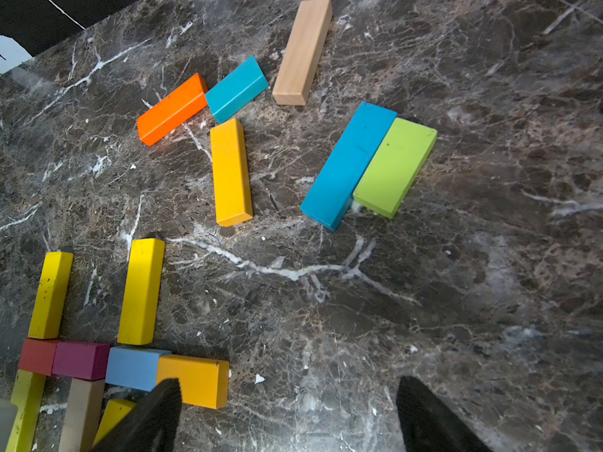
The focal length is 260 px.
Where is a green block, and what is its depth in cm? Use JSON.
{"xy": [383, 187], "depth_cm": 18.1}
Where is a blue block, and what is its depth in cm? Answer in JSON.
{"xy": [326, 203], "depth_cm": 19.4}
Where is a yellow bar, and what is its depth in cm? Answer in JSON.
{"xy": [147, 250], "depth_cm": 25.1}
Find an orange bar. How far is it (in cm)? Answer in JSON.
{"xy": [186, 101], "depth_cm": 27.6}
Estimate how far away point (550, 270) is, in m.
0.15
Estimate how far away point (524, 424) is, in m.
0.14
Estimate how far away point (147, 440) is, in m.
0.07
